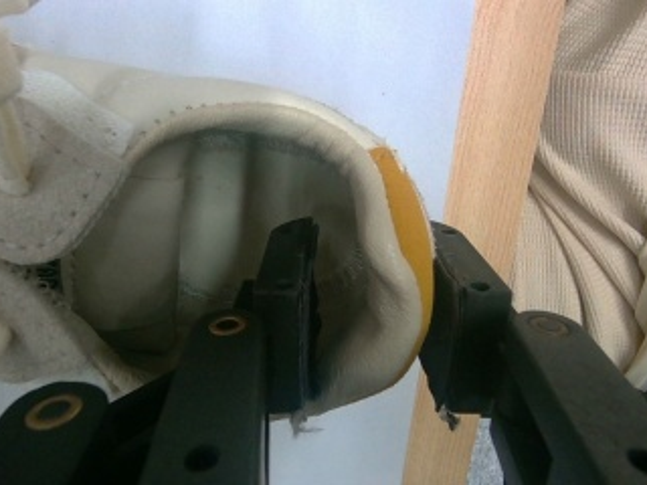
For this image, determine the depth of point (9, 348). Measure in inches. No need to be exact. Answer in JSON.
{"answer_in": 4}
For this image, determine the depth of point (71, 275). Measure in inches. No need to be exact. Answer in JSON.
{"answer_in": 4}
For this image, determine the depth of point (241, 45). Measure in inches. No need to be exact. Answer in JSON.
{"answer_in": 5}
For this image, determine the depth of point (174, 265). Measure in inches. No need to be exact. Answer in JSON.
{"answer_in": 4}
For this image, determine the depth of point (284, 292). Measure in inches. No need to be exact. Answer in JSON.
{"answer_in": 3}
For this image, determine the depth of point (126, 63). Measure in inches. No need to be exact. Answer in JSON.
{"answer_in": 4}
